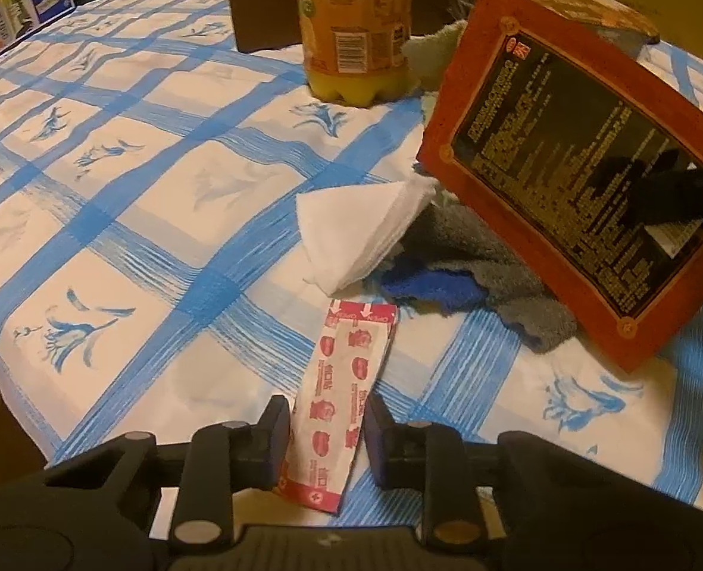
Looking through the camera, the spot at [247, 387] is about 179 millimetres away.
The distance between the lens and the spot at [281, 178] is 262 millimetres.
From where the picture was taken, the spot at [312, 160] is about 273 millimetres away.
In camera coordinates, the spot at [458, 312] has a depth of 203 millimetres.
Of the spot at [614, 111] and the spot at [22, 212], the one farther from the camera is the spot at [22, 212].
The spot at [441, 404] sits 176 millimetres from the camera.
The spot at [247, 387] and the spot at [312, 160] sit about 155 millimetres from each other.
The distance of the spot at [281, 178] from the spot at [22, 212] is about 191 millimetres.
